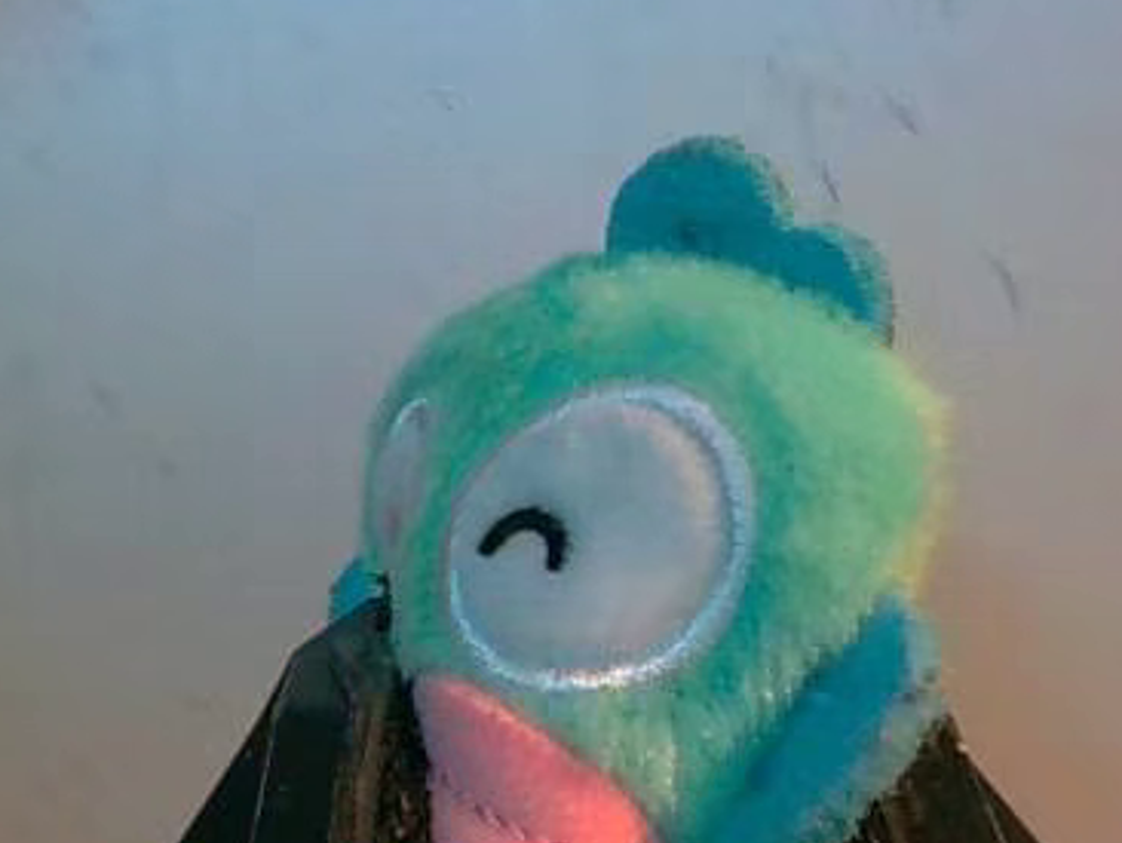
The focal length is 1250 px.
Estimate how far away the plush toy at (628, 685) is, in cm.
7.7
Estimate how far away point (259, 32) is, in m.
0.20
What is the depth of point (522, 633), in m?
0.08
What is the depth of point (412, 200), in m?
0.20
